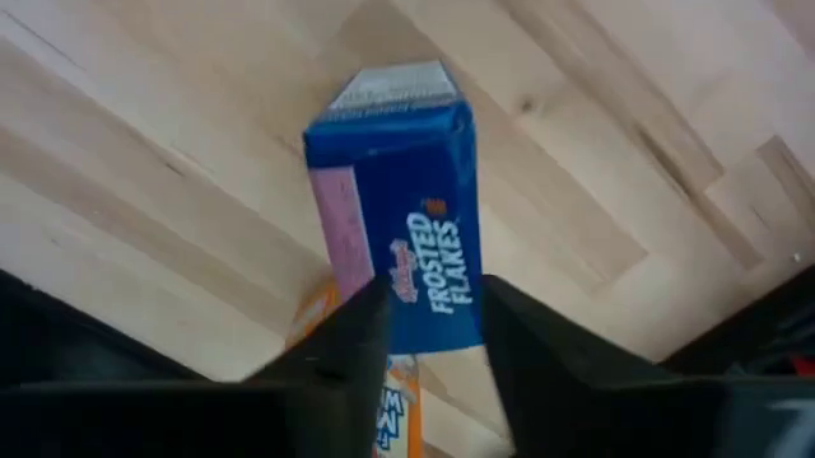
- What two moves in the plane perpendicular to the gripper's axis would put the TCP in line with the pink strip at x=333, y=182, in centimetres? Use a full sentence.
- The sideways and vertical offset from the gripper's axis to the pink strip at x=333, y=182 is 2.9 centimetres left and 2.9 centimetres up.
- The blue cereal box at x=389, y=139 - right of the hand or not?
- no
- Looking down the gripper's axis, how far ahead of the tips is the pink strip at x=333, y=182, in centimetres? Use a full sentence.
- The pink strip at x=333, y=182 lies ahead of the gripper tips, along the gripper axis, by 0.7 centimetres.
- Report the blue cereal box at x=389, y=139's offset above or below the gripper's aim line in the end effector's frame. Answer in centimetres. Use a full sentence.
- The up/down move of the end effector in its own frame that lines it up with the blue cereal box at x=389, y=139 is 4.0 centimetres up.
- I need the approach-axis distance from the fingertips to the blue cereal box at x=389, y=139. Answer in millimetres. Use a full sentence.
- Along the gripper's pointing direction, the blue cereal box at x=389, y=139 lies ahead of the fingertips by 6 millimetres.
